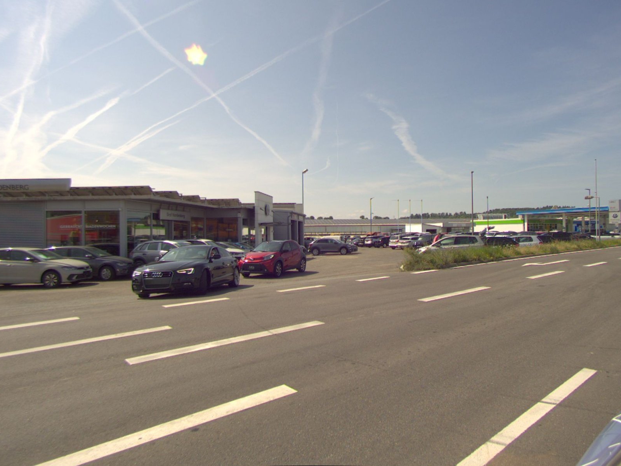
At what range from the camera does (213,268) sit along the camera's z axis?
10.6 metres

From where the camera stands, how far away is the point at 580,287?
984 centimetres

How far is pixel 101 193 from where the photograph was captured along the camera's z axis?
21.5m

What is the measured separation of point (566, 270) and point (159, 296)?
45.8 ft

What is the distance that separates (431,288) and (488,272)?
15.6 ft

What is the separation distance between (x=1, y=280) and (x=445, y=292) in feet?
49.5

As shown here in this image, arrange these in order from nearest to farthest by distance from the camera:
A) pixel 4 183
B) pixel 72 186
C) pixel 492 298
pixel 492 298 → pixel 4 183 → pixel 72 186

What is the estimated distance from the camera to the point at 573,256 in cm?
2029

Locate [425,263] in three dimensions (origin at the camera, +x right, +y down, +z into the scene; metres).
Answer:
(4.47, 1.16, 14.91)

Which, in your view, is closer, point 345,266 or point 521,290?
point 521,290

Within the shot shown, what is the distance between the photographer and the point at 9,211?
18374 millimetres

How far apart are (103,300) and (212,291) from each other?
2702 millimetres

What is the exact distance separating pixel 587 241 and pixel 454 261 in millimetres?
20284

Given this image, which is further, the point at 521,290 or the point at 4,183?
the point at 4,183

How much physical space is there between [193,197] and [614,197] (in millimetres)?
44624

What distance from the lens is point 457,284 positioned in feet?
34.7

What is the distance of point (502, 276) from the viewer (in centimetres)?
1241

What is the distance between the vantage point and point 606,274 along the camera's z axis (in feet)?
42.1

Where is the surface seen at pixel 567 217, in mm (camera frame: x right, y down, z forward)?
(50930, -2917, 75671)

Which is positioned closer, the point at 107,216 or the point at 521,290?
the point at 521,290

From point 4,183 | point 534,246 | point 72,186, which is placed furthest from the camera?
point 534,246

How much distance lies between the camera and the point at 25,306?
980cm

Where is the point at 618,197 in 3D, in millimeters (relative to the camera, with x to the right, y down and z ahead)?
(34033, -3771, 42032)
